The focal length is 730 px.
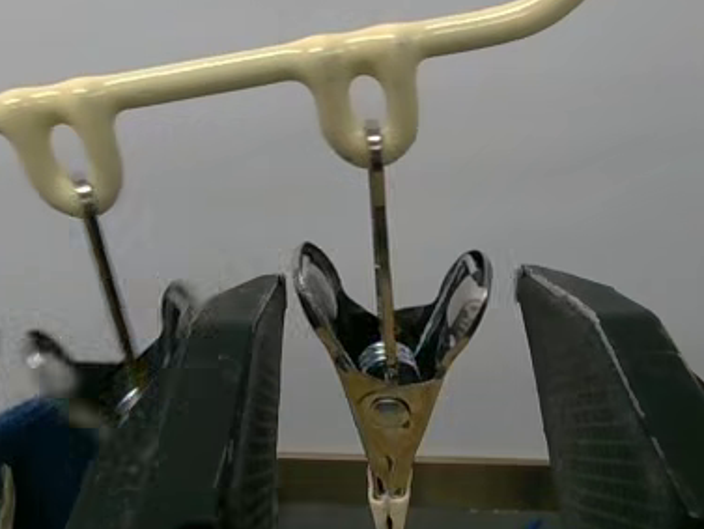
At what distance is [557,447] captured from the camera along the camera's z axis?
91mm

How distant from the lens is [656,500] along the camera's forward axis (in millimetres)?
67

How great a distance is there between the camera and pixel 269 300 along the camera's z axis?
9.1cm

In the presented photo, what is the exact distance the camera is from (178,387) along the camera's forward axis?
0.074 m

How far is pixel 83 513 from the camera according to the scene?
0.064 m

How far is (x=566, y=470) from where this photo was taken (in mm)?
87

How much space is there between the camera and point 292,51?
139 millimetres

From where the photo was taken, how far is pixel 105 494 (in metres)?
0.065

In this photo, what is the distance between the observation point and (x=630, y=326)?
0.080 metres

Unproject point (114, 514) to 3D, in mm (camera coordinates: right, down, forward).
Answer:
(-20, 21, 63)
